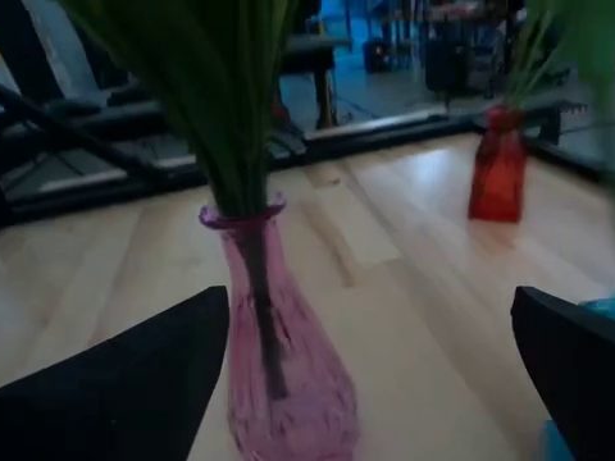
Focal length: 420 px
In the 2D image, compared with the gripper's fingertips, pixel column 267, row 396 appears lower.
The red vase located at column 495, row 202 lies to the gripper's right.
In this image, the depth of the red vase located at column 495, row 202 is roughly 41 centimetres.
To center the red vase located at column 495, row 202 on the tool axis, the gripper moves 15 centimetres to the right and 6 centimetres down.
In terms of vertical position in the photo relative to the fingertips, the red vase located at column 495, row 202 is further up.
